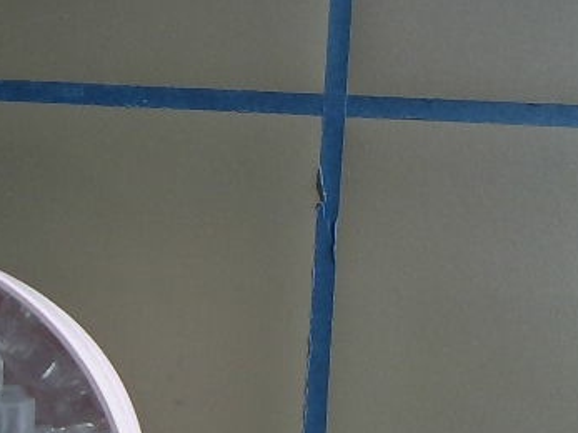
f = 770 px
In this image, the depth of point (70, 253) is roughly 36.6cm.
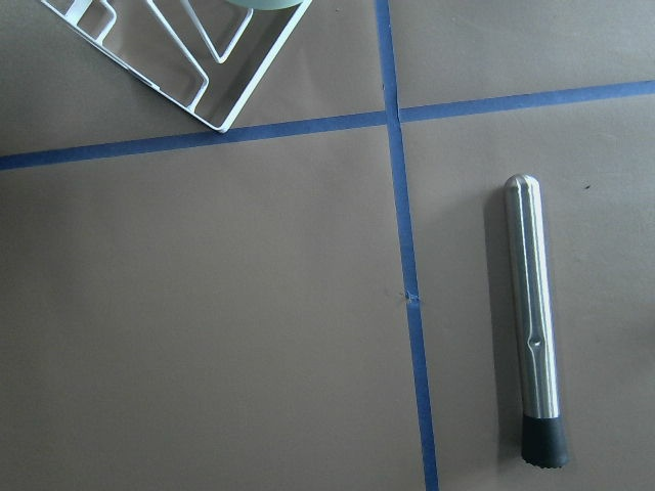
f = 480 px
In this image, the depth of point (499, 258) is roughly 35.1cm.
